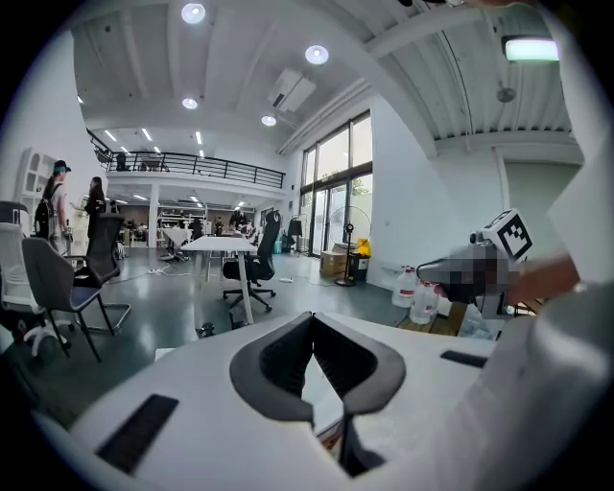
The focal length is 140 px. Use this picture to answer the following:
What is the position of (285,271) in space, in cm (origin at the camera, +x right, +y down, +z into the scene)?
(-49.8, 59.7, 299.9)

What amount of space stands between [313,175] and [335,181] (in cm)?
118.4

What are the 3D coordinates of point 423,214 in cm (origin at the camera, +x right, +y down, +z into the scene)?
(185.8, -47.7, 196.8)

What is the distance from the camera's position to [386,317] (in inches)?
57.10

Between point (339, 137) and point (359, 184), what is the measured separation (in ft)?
6.341

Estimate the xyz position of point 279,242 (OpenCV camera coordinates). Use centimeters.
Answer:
(-104.3, -5.5, 508.1)

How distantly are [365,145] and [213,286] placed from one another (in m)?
4.397

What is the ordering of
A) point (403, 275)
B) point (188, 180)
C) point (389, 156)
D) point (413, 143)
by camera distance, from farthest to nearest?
point (188, 180) → point (389, 156) → point (413, 143) → point (403, 275)

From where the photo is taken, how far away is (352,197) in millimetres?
3479

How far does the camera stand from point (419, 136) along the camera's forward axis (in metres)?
1.330

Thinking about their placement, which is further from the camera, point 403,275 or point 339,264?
point 339,264

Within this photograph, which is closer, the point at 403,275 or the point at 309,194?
the point at 403,275

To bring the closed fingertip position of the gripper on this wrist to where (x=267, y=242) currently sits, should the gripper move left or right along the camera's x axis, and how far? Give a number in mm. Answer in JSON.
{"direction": "left", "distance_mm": 493}

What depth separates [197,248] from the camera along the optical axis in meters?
0.923

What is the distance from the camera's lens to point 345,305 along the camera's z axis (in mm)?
1736

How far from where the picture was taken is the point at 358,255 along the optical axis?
2780 millimetres

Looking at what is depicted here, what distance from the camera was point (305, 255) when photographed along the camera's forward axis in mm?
4942

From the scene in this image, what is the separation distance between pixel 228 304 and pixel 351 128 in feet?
16.163

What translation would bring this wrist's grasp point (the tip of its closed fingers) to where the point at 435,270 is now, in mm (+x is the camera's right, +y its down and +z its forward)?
(191, -10, 74)

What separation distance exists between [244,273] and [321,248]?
3305 millimetres

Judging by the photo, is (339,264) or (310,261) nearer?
(339,264)

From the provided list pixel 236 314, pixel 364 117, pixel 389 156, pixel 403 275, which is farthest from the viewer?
pixel 364 117

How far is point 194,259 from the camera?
3.028 m

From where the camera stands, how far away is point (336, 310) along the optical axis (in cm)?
161.4

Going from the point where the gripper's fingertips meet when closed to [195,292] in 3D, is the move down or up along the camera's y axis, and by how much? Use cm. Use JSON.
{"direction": "down", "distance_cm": 33.1}

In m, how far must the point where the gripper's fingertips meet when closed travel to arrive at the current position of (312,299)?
1.879

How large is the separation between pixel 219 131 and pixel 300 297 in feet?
21.859
